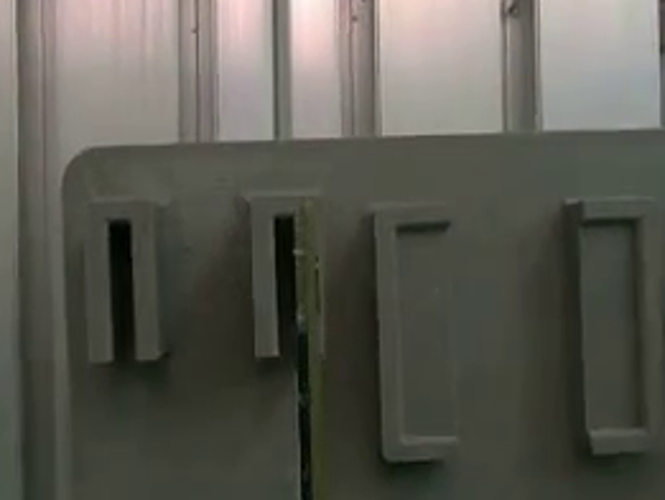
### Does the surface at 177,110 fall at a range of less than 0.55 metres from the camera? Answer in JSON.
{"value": true}

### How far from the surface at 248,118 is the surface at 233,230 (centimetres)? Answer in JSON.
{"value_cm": 2.9}

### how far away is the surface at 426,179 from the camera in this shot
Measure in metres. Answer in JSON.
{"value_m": 0.240}

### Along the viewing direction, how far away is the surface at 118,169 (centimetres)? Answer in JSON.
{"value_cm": 23.6}

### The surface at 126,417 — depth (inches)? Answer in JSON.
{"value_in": 9.3}

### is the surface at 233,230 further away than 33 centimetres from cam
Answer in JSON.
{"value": false}

